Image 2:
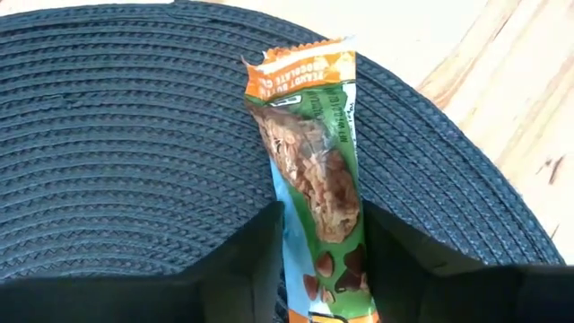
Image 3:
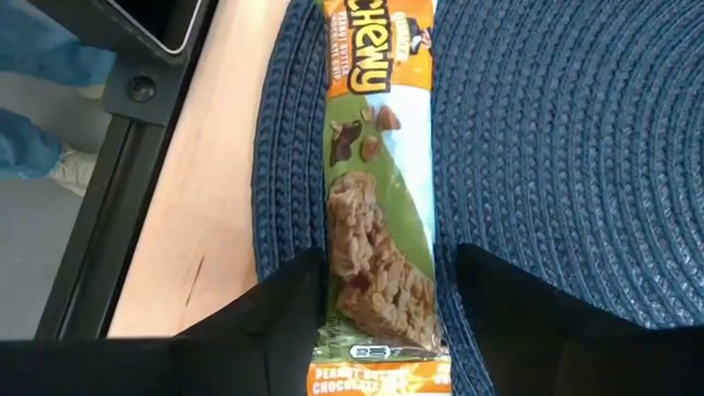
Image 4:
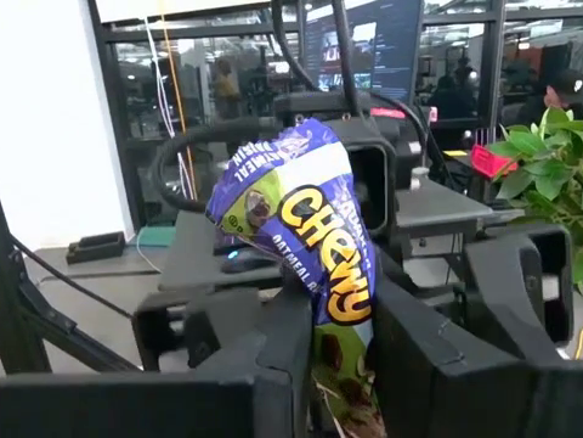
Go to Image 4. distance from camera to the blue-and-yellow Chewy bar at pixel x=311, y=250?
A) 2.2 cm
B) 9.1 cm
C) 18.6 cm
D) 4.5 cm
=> B
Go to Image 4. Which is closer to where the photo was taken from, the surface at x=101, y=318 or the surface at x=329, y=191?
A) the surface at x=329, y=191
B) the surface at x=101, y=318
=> A
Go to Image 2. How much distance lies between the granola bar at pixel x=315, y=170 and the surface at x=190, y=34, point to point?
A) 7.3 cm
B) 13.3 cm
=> A
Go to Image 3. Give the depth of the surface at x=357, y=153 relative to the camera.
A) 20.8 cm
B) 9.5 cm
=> B
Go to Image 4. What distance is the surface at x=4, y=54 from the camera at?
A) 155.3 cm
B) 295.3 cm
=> B
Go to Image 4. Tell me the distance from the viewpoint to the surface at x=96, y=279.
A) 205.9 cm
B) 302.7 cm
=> B
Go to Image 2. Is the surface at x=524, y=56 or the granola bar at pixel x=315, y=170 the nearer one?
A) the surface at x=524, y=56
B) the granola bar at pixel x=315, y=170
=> B
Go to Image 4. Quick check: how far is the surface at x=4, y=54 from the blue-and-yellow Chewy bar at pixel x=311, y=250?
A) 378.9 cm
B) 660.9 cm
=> A
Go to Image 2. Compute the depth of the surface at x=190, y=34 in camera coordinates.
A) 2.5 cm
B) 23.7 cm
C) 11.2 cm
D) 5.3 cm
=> C
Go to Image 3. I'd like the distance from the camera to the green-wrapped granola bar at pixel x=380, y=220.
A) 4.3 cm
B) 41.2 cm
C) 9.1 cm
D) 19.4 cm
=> C
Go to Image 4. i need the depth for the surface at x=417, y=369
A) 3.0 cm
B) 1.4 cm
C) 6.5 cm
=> C
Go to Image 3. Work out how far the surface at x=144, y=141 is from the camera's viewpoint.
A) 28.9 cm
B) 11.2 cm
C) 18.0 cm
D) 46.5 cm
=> B
